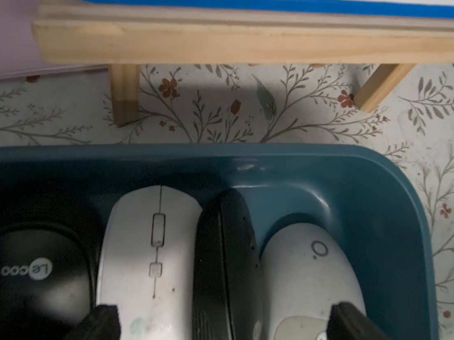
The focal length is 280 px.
How far does the hand have to reach forward to get level with the white mouse near 144,274? Tell me briefly. Around 4.0 cm forward.
State the lateral offset of the white mouse near 144,274 with respect to the gripper tips. Tell me briefly. For the white mouse near 144,274: 3.8 cm to the left.
